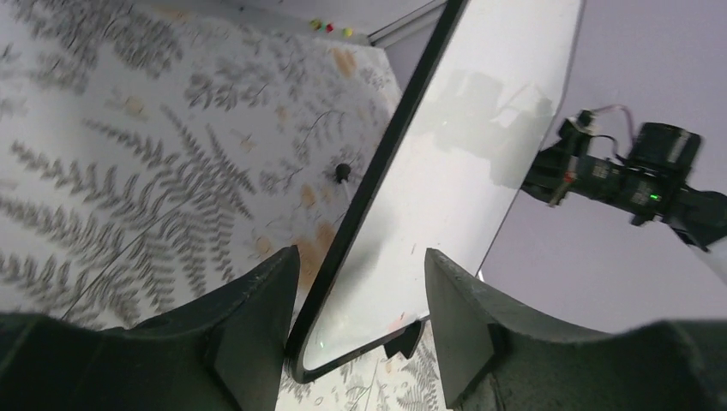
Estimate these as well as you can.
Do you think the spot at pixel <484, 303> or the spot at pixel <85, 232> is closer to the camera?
the spot at pixel <484, 303>
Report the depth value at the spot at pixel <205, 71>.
approximately 22.6 centimeters
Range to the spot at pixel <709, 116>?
approximately 59.6 centimeters
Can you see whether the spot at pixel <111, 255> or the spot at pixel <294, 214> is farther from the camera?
the spot at pixel <294, 214>
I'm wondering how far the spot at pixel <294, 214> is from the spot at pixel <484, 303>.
approximately 19.4 centimeters
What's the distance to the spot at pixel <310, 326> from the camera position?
approximately 11.7 centimeters
